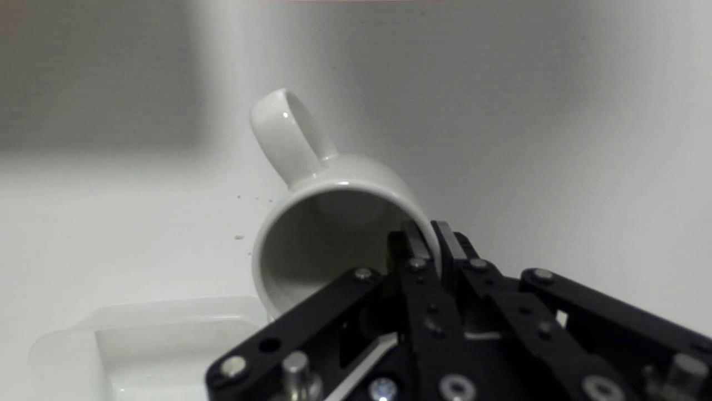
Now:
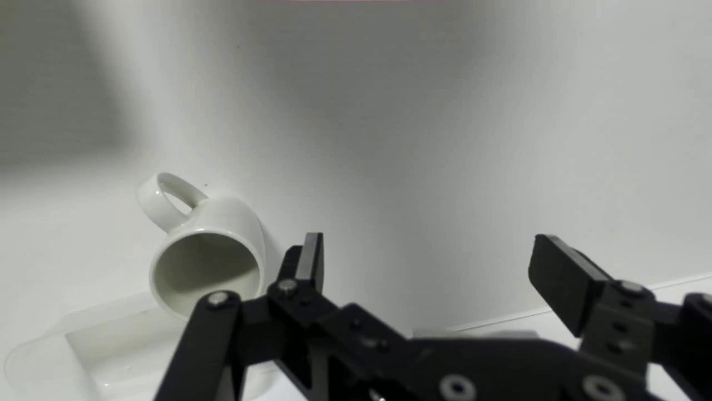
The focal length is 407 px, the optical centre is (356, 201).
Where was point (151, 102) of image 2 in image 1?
[236, 105]
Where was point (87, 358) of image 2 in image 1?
[110, 359]
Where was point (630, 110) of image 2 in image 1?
out of view
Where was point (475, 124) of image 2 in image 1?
[564, 184]
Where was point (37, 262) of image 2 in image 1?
[85, 249]
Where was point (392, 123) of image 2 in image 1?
[476, 169]
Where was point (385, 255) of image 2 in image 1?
hidden
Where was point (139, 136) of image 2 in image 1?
[216, 138]
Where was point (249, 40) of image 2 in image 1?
[347, 60]
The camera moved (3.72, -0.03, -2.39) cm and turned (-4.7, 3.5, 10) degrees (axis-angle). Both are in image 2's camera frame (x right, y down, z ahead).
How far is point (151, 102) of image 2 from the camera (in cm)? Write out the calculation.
In image 1: (236, 105)
Lens distortion: small
With the camera's turn undone = (236, 105) rotated by (4.7, -3.5, -10) degrees = (187, 92)
Disparity in x = 187 - 151 = 36 px
Pixels from centre = 187 - 356 = -169 px
Depth = (focal length · move right - pixels from centre · move ahead) / disparity = (407 · 3.72 - (-169) · (-2.39)) / 36 = (1514.04 - 403.91) / 36 = 1110.13 / 36 = 30.8 cm
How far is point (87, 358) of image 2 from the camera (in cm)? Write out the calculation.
In image 1: (110, 359)
Lens distortion: small
With the camera's turn undone = (110, 359) rotated by (4.7, -3.5, -10) degrees = (113, 369)
Disparity in x = 113 - 87 = 26 px
Pixels from centre = 113 - 356 = -243 px
Depth = (focal length · move right - pixels from centre · move ahead) / disparity = (407 · 3.72 - (-243) · (-2.39)) / 26 = (1514.04 - 580.77) / 26 = 933.27 / 26 = 35.9 cm
